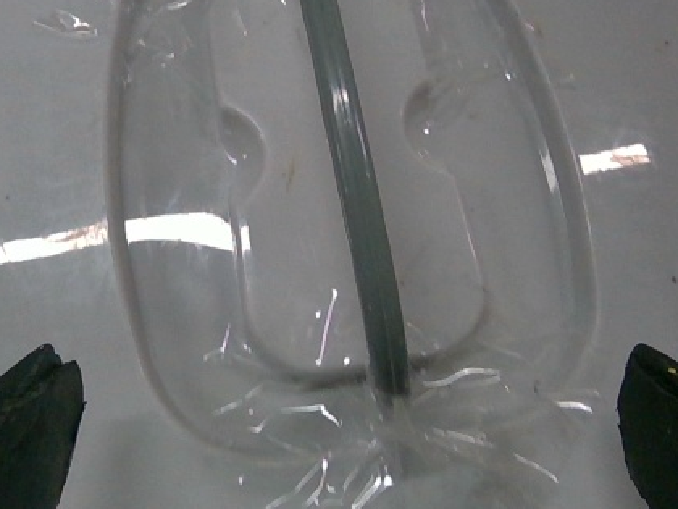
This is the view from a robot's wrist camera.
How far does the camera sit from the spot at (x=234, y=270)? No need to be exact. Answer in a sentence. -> The spot at (x=234, y=270) sits about 128 mm away.
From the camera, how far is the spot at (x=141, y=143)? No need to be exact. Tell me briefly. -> Somewhere near 136 mm.
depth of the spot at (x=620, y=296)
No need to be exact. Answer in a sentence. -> The camera is 135 mm from the spot at (x=620, y=296).
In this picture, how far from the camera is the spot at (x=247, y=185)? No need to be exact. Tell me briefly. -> 133 mm, roughly.
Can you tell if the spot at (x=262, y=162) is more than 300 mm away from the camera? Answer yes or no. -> No.
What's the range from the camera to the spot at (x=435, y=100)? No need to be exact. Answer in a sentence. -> That's 142 mm.
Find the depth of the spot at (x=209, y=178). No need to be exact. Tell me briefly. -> Roughly 133 mm.
